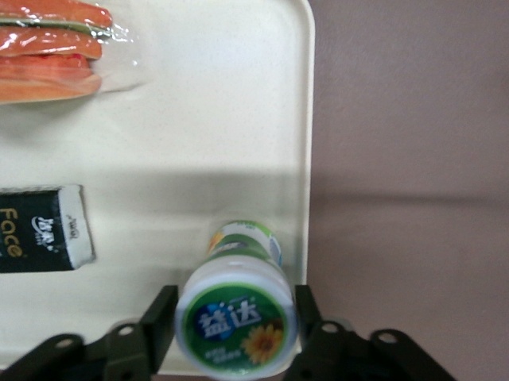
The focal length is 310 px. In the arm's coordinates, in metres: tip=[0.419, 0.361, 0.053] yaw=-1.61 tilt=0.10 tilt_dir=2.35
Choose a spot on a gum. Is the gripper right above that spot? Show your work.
Gum: at (236, 318)
Spot straight below the gripper: (238, 296)
Gap right in the picture ~ 0.003 m
Gap up in the picture ~ 0.005 m, ignoring height (the point only appears below the landing spot because of the viewpoint)
Picture right, in the arm's axes = (cos(yaw), sin(yaw)) = (cos(-1.61), sin(-1.61)) = (-0.039, -0.999)
Picture up, in the arm's axes = (-sin(yaw), cos(yaw)) = (0.999, -0.039)
Move = gap right * picture right + gap up * picture up = 0.003 * (-0.039, -0.999) + 0.005 * (0.999, -0.039) = (0.005, -0.003) m
Goal = tip + move = (0.419, 0.361) + (0.005, -0.003) = (0.424, 0.358) m
Length of the move = sqrt(0.005**2 + (-0.003)**2) = 0.006 m
Lined up (within 0.02 m)? 0.006 < 0.02, so yes
